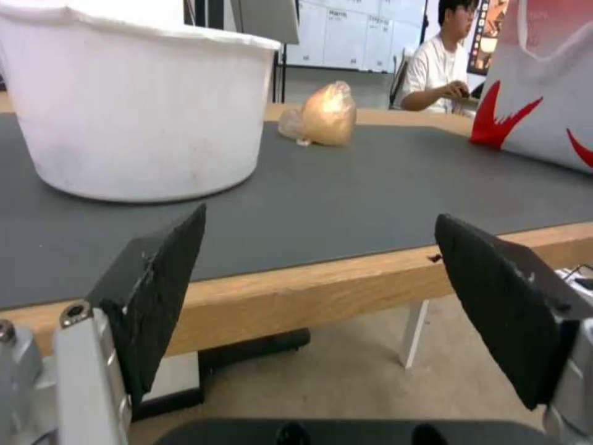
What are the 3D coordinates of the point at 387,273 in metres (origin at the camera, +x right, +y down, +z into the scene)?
(0.066, 0.027, 0.221)

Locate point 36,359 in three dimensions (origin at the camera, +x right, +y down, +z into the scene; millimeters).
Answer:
(-66, 25, 75)

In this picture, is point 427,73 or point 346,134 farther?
point 427,73

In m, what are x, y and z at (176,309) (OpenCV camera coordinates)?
(-0.041, 0.022, 0.103)

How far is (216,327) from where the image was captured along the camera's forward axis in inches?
7.40

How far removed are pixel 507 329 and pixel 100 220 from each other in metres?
0.25

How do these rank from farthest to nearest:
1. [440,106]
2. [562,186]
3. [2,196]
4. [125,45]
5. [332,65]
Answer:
[332,65] → [440,106] → [562,186] → [2,196] → [125,45]

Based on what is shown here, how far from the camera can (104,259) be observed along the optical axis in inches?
7.33

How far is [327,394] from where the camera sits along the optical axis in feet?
3.78

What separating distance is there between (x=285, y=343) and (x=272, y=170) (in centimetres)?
102.3

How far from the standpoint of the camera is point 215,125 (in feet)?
0.79

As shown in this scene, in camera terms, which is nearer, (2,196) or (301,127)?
(2,196)

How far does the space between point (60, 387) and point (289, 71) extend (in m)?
3.15

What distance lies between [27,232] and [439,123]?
0.83 metres

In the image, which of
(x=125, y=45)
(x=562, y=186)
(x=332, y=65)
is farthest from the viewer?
(x=332, y=65)

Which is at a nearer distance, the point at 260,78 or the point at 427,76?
the point at 260,78

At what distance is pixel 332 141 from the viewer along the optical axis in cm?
44.5

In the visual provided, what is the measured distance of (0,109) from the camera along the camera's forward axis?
0.47 m

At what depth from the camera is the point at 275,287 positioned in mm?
193

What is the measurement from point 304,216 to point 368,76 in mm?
3408

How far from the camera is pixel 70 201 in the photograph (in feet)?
0.79

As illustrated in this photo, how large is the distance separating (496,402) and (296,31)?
1677mm

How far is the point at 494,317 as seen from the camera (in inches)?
3.79
